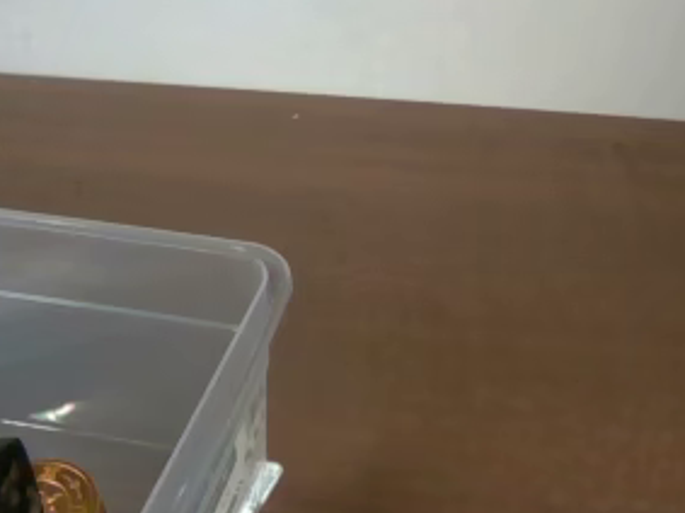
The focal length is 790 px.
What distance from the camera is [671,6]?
0.545 m

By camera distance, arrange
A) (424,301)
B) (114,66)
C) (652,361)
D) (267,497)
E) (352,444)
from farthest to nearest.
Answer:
1. (114,66)
2. (424,301)
3. (652,361)
4. (352,444)
5. (267,497)

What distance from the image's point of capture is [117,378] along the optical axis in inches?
11.99

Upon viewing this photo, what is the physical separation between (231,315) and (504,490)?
12.7cm

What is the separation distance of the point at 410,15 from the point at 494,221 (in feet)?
0.657

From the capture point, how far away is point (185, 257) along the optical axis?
266mm

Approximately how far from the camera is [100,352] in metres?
0.299

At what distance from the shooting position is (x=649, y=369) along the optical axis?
36.1 centimetres

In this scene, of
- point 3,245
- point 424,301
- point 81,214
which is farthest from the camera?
point 81,214

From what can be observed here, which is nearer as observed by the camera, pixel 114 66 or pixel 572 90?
pixel 572 90

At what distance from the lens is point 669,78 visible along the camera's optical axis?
577mm

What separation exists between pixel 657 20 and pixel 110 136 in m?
0.406

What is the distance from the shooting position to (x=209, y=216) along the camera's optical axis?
47.2 cm

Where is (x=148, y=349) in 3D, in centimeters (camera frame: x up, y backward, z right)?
(-3.3, -29.2, -6.8)

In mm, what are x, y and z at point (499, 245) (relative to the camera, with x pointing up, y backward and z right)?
(6, -447, 91)

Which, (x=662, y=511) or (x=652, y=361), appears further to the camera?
(x=652, y=361)

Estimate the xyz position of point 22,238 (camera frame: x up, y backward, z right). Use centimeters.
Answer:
(0.7, -28.2, -10.9)

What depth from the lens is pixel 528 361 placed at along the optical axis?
1.202 feet

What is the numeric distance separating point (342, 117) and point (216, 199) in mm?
144

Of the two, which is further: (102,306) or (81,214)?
(81,214)

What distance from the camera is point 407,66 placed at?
1.984 ft

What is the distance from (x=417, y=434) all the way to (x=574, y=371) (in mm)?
84

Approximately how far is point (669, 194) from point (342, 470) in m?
0.305
